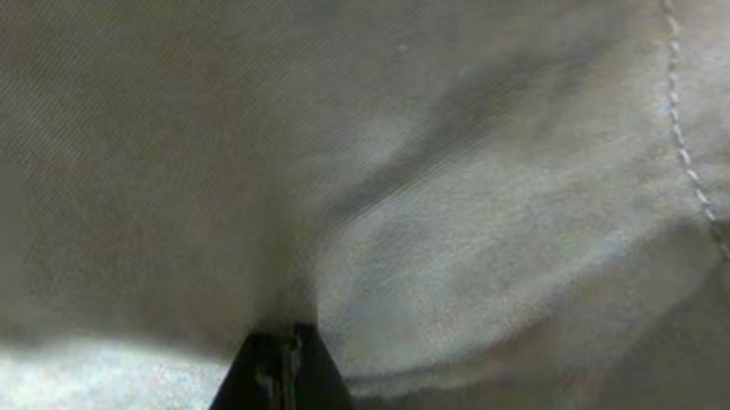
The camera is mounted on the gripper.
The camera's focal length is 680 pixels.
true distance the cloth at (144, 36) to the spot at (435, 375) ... 7 cm
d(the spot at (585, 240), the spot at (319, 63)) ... 6 cm
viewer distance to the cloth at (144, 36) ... 8 cm
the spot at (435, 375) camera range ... 12 cm
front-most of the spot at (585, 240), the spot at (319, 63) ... the spot at (319, 63)
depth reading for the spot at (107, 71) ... 8 cm
